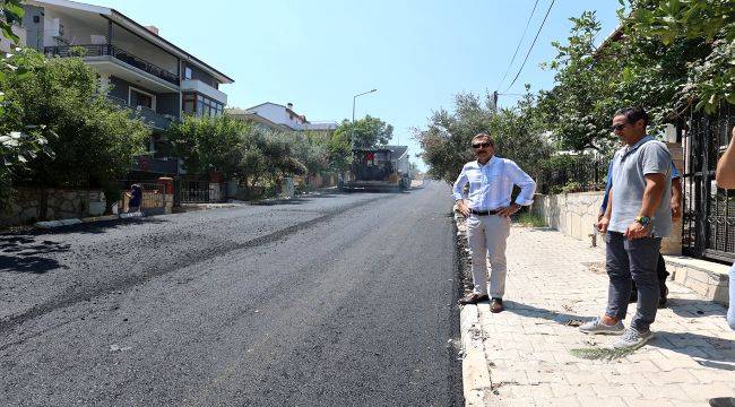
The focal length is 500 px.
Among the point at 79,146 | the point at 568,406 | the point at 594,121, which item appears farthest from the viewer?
the point at 79,146

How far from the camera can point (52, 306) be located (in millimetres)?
4934

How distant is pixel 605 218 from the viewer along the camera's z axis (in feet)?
13.9

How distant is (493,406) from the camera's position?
2873 millimetres

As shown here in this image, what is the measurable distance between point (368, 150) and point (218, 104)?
1172 cm

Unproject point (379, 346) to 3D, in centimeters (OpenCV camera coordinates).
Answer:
(10, 116, 400)

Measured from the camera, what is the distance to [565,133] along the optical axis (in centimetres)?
994

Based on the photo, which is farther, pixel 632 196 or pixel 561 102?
pixel 561 102

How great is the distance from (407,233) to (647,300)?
7.97 m

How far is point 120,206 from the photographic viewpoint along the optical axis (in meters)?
16.4

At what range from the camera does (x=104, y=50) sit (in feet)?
86.8

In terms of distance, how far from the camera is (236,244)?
9141 millimetres

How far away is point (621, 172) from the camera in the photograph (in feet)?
12.8

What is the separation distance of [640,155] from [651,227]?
0.55 metres

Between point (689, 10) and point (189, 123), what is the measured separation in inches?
1101

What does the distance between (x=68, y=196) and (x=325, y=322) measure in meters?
12.3

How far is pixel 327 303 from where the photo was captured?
5289mm

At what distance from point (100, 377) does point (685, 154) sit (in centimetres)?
658

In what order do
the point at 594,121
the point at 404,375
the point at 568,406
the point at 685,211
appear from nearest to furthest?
the point at 568,406 → the point at 404,375 → the point at 685,211 → the point at 594,121

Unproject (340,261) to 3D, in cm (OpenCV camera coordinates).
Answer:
(-42, 91, 773)

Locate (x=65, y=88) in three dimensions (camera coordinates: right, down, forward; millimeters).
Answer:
(-8314, -3155, 13609)

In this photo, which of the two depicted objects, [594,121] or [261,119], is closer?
[594,121]

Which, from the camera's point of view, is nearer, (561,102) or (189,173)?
(561,102)
